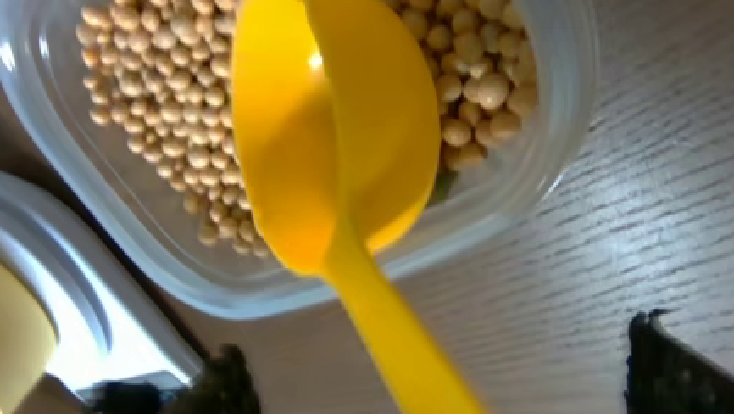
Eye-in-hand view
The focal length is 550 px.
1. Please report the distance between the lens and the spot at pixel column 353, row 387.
0.303 meters or so.
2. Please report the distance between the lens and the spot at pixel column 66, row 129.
0.180 meters or so.
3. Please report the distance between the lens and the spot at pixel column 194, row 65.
0.172 meters or so.
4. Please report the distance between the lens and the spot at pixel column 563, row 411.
0.238 meters or so.
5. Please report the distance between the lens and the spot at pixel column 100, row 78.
0.181 meters or so.
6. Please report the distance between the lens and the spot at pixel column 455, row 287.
0.231 meters or so.
